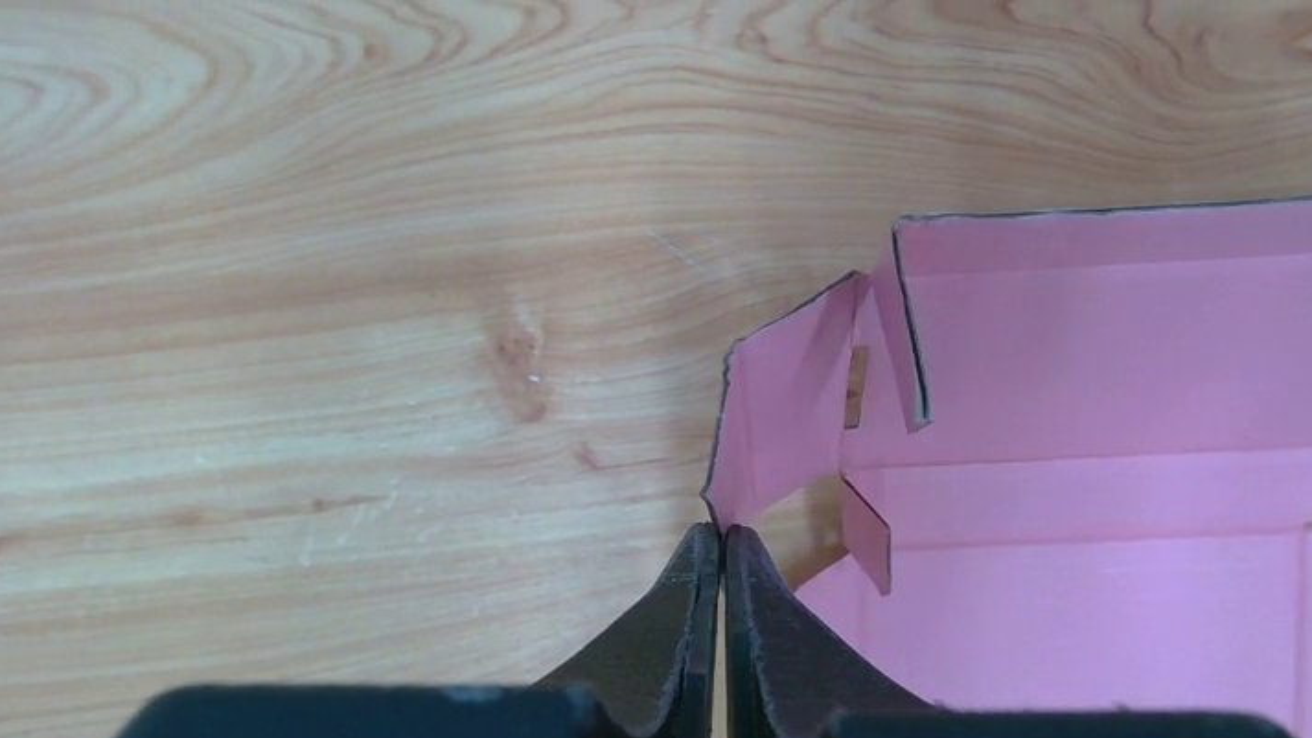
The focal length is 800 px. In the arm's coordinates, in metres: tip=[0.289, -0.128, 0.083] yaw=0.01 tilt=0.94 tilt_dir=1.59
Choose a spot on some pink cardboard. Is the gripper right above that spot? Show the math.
Pink cardboard: pixel (1171, 381)
Going straight down, the gripper lands at: (722, 524)
Error right in the image: about 0.099 m
Error up in the image: about 0.035 m
Image right, in the arm's axes = (cos(yaw), sin(yaw)) = (cos(0.01), sin(0.01)) = (1.000, 0.010)
Image up, in the arm's axes = (-sin(yaw), cos(yaw)) = (-0.010, 1.000)
Move = error right * image right + error up * image up = 0.099 * (1.000, 0.010) + 0.035 * (-0.010, 1.000) = (0.099, 0.036) m
Target = tip + move = (0.289, -0.128) + (0.099, 0.036) = (0.388, -0.092) m
Distance to move = sqrt(0.099^2 + 0.036^2) = 0.105 m
Lined up (within 0.02 m)? 0.105 >= 0.02, so no
